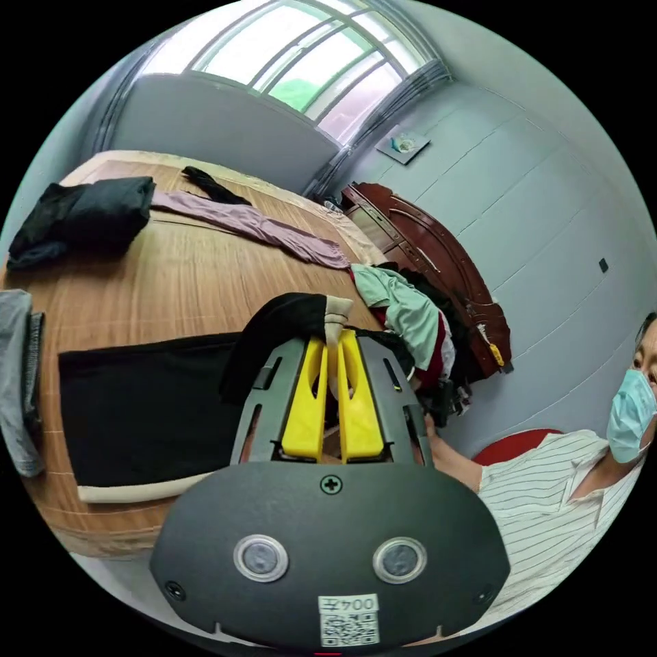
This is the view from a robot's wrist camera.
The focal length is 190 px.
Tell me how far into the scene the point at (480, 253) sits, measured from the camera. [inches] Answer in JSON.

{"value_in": 54.3}

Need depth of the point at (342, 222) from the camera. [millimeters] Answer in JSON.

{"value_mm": 1824}

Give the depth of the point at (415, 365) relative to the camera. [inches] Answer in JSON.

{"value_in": 35.1}

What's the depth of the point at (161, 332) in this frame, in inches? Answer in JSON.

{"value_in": 12.7}

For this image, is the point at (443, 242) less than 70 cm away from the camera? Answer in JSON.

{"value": false}

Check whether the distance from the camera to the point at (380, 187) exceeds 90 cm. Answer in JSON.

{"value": true}

